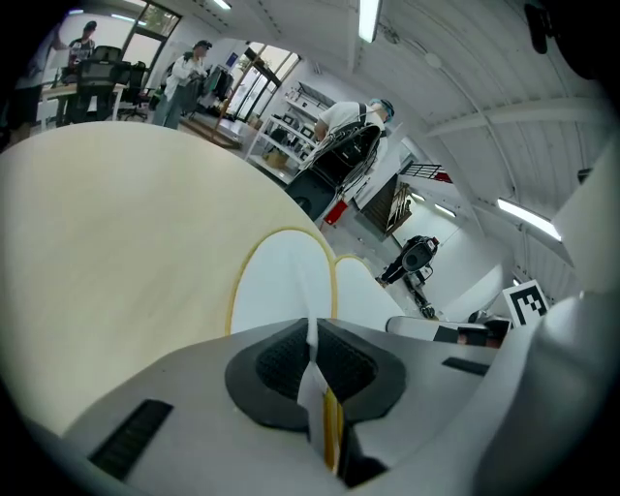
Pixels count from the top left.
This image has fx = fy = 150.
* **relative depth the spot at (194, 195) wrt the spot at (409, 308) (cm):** -238
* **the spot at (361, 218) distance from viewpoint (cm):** 496
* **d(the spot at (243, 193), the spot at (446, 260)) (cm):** 554
